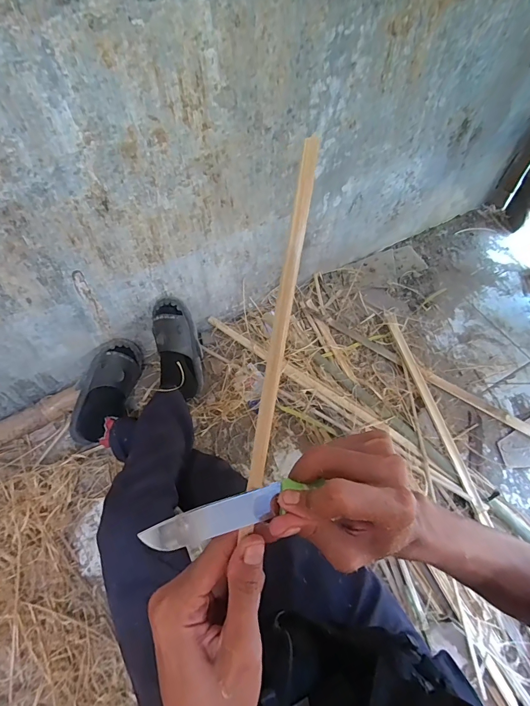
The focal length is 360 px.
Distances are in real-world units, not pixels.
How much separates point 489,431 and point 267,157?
944 mm

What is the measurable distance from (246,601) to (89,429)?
0.887m

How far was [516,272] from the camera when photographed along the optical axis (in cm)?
137.8

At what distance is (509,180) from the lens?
1508 mm

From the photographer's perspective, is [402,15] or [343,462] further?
[402,15]

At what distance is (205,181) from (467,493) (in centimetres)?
97.1

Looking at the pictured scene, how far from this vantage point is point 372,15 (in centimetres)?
71.3

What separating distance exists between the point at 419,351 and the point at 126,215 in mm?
919

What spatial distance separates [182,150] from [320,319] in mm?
664

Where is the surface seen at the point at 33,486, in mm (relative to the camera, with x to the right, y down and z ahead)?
(-581, 336, 913)

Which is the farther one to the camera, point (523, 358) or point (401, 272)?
point (401, 272)

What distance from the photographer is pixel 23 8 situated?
1.537ft

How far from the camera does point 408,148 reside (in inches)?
41.73

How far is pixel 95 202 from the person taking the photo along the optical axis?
0.702 meters

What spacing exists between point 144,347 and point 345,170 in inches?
30.22

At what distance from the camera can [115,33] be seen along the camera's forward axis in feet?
1.747

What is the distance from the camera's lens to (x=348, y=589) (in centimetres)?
53.1

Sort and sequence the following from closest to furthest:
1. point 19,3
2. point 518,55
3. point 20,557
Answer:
point 19,3, point 20,557, point 518,55

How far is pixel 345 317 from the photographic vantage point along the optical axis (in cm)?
122.0

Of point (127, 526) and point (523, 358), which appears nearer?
point (127, 526)

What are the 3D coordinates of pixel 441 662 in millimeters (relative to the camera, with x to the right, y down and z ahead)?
(230, 404, 475)

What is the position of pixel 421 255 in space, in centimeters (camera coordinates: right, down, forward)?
(60.1, -37.4, 140.3)

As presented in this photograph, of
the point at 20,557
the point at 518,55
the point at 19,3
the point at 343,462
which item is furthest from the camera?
the point at 518,55
